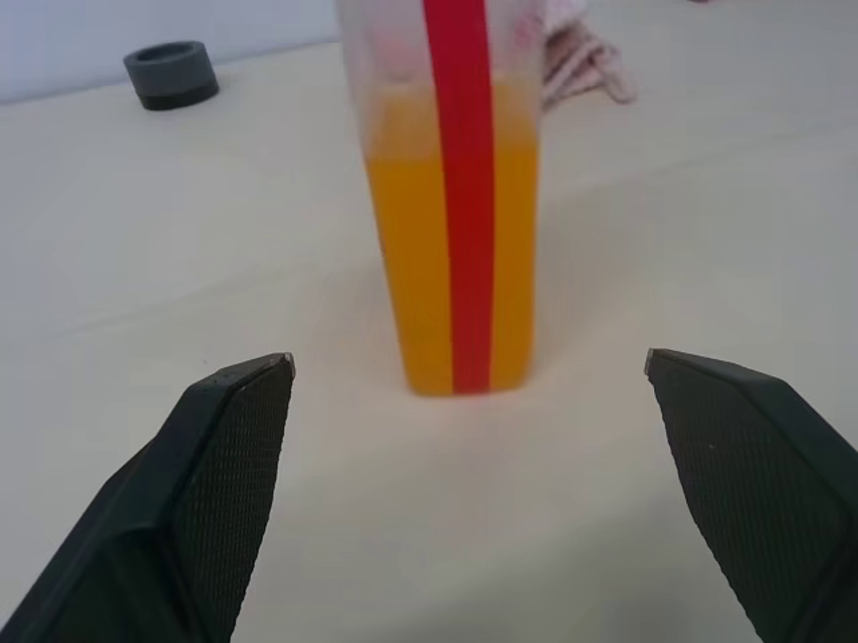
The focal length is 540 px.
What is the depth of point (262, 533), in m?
0.084
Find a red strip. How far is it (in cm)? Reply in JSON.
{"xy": [457, 27], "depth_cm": 10.6}
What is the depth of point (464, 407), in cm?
16.2
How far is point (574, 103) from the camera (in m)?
0.335
